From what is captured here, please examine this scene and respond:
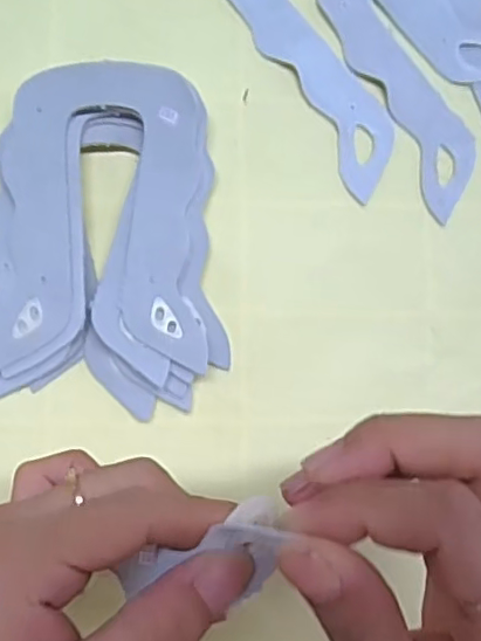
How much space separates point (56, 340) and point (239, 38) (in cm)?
15.8

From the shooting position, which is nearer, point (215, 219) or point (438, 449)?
point (438, 449)

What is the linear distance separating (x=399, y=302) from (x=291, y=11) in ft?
0.462

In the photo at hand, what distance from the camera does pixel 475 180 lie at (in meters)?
0.315

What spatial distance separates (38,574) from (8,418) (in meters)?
0.135

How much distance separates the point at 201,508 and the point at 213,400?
112 mm

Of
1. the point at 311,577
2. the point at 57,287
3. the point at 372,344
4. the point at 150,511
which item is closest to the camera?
the point at 311,577

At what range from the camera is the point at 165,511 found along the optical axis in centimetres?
18.1

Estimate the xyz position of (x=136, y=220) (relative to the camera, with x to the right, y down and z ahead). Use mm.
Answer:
(-43, -41, 279)

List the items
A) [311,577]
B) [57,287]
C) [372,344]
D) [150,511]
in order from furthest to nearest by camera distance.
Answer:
[372,344]
[57,287]
[150,511]
[311,577]

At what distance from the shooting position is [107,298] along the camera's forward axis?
0.278 meters

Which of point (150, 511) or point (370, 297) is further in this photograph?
point (370, 297)

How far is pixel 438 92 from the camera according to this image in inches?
12.42

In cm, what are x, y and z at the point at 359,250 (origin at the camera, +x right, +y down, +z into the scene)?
(5.3, -3.1, 30.5)

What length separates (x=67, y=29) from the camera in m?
0.298

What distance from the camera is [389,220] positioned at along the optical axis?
0.308 m

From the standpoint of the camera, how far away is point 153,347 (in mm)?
278

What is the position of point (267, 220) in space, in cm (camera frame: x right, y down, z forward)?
(1.2, -4.4, 30.2)

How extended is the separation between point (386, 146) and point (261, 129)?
0.057 meters

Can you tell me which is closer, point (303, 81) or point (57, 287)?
point (57, 287)

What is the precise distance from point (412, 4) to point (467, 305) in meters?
0.141

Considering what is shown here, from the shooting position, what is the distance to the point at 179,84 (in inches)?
11.04

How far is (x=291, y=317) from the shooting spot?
301mm
